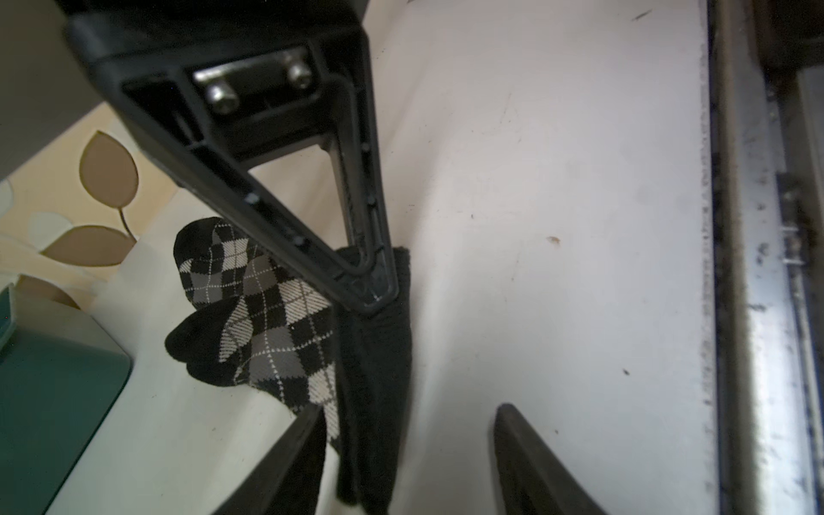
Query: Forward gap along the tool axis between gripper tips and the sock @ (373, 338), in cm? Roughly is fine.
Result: 1 centimetre more.
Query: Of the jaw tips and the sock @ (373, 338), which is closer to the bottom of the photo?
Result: The jaw tips are closer to the bottom edge than the sock @ (373, 338).
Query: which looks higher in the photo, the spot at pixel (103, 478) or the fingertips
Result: The fingertips are higher in the photo.
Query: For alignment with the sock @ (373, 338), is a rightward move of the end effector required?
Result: No.
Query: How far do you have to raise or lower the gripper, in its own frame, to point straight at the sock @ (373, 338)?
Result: You'd move 2.5 cm up.
